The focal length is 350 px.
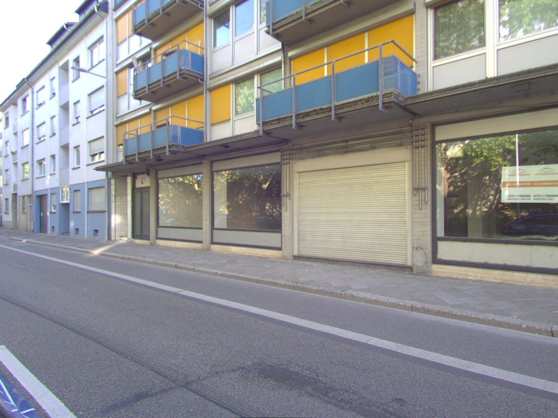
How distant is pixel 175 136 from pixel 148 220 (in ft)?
18.2

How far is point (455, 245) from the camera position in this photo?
761 centimetres

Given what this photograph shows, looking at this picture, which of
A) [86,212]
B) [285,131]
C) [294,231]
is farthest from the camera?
[86,212]

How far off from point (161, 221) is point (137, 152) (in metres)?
3.50

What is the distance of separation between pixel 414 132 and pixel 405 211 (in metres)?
1.80

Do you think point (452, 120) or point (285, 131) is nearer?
point (452, 120)

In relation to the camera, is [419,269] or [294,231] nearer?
[419,269]

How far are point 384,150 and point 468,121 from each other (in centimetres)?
190

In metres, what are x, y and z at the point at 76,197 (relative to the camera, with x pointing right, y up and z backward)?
(-13.13, 0.74, -22.45)

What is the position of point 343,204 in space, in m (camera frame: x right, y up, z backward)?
(1.75, 0.13, -9.41)

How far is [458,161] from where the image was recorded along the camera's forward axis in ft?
39.8

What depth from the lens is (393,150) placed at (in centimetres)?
845

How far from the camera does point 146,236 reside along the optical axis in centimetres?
1634

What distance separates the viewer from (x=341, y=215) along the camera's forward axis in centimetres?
943

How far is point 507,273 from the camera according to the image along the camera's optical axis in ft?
22.8

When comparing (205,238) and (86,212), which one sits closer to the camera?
(205,238)

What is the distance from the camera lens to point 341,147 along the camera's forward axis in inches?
371

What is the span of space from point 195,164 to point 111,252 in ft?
16.0

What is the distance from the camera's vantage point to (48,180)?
2585 centimetres

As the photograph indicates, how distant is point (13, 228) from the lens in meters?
33.8

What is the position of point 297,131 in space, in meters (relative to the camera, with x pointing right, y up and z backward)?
(0.51, 2.05, -9.41)

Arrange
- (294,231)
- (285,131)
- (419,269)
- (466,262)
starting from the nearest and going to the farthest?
1. (466,262)
2. (419,269)
3. (285,131)
4. (294,231)

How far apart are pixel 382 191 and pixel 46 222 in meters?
28.1
